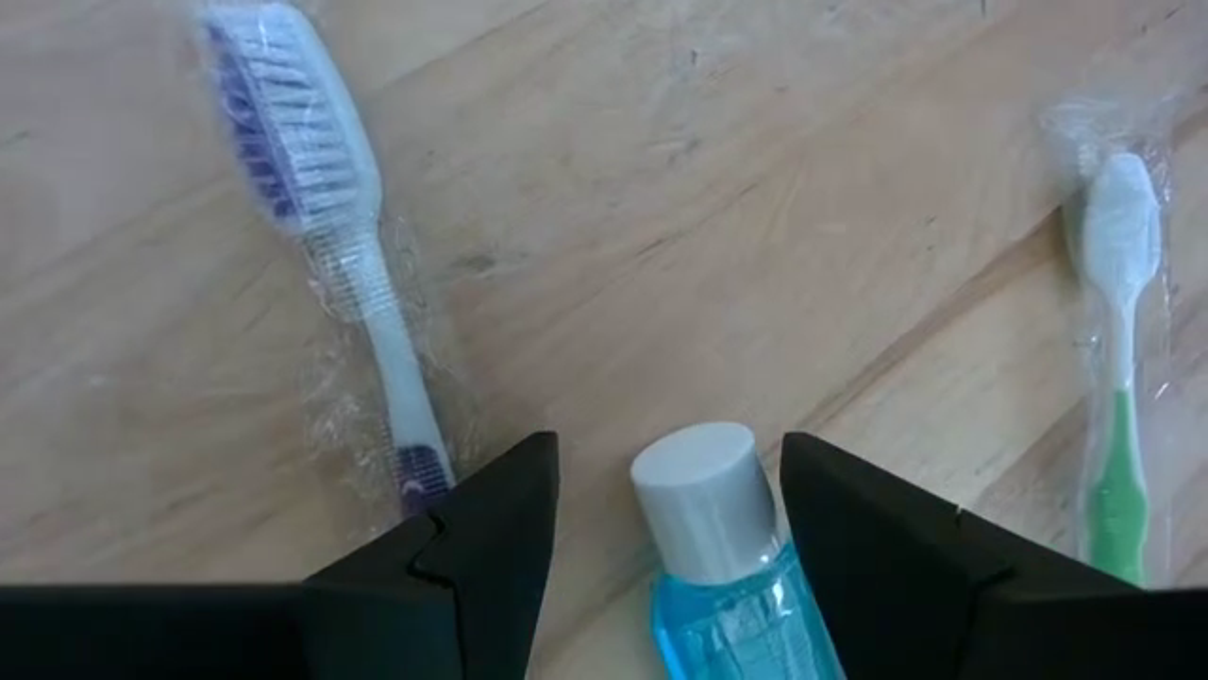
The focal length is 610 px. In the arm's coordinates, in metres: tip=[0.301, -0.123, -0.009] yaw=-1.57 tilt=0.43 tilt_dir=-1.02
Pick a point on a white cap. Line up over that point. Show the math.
White cap: pixel (727, 567)
Spot straight below the gripper: (665, 452)
Offset right in the picture ≈ 0.002 m
Offset up in the picture ≈ -0.014 m
Picture right, in the arm's axes = (cos(yaw), sin(yaw)) = (cos(-1.57), sin(-1.57)) = (0.001, -1.000)
Picture up, in the arm's axes = (-sin(yaw), cos(yaw)) = (1.000, 0.001)
Move = offset right × picture right + offset up × picture up = 0.002 × (0.001, -1.000) + (-0.014) × (1.000, 0.001) = (-0.014, -0.002) m
New position = tip + move = (0.301, -0.123) + (-0.014, -0.002) = (0.287, -0.125) m
Distance to move = √((-0.014)² + (-0.002)²) = 0.014 m
Already lined up (within 0.02 m)? 0.014 < 0.02, so yes
